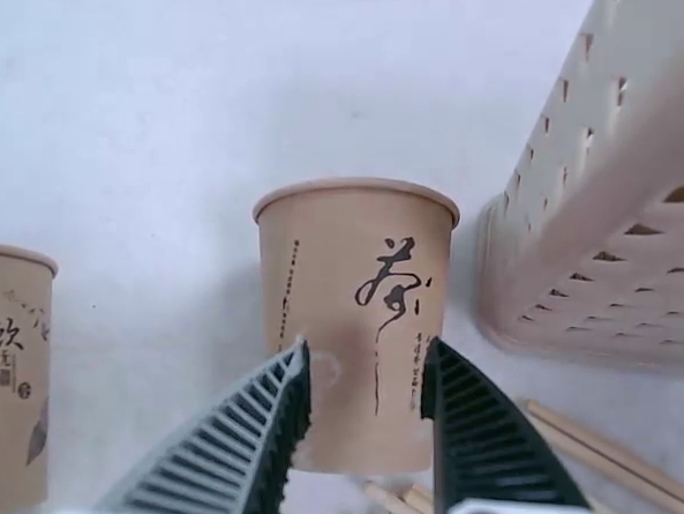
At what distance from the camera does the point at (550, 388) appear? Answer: roughly 20.5 cm
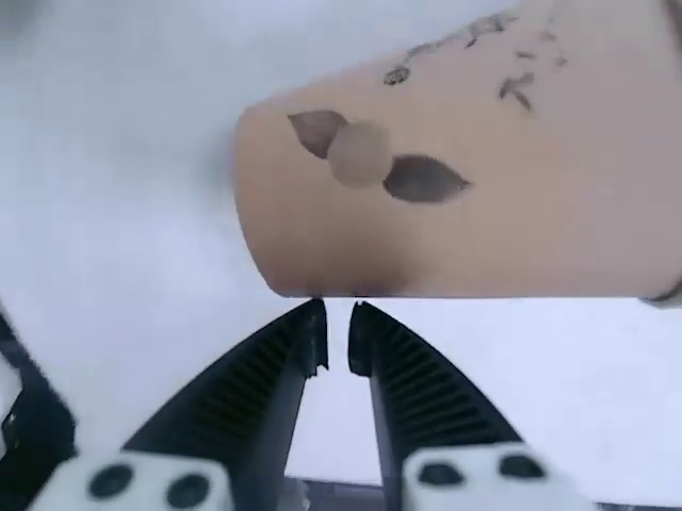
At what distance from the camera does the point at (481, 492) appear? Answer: roughly 7.3 cm
